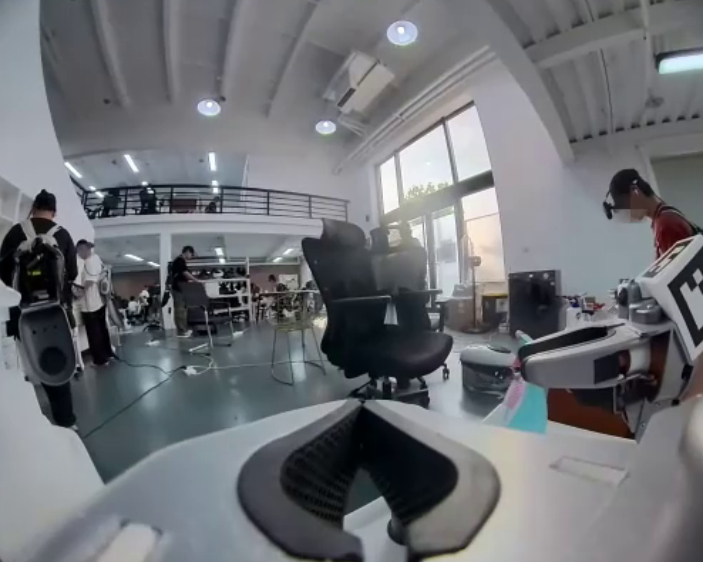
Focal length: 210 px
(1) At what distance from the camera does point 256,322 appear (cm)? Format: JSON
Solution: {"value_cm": 491}
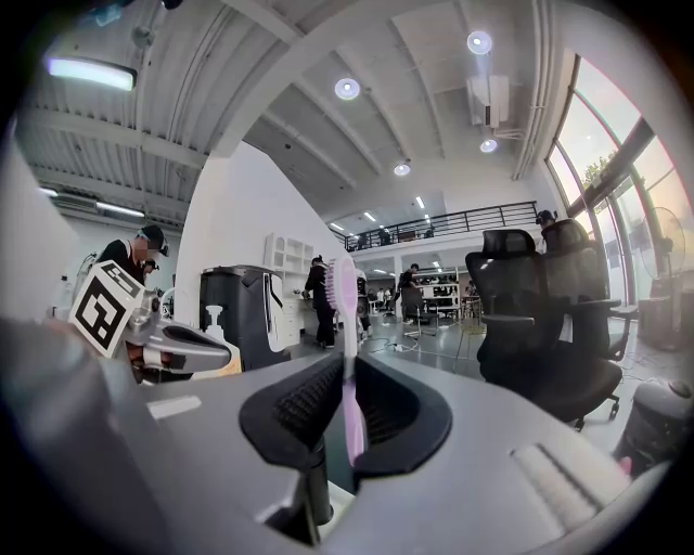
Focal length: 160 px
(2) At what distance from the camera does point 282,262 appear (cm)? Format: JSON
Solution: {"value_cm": 271}
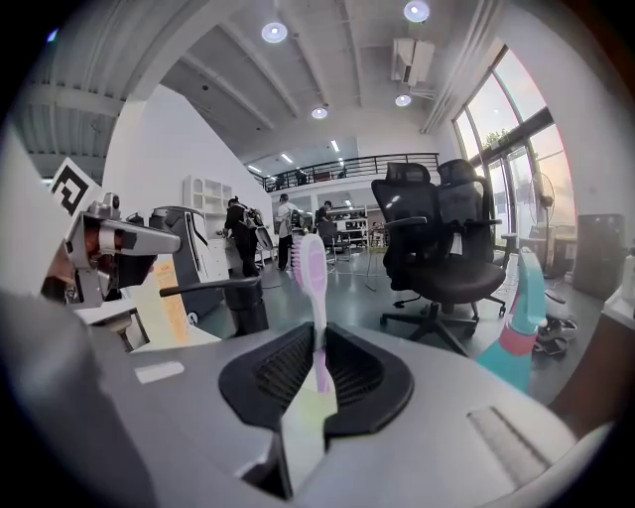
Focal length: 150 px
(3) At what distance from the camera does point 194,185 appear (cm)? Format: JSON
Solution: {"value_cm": 195}
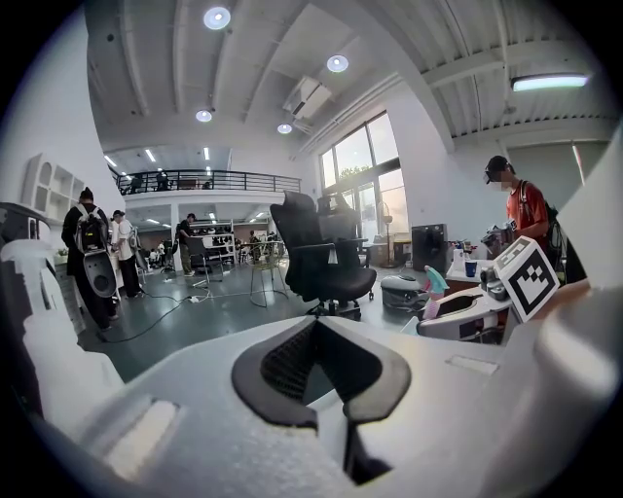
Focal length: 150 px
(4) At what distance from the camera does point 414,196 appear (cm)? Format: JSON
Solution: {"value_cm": 289}
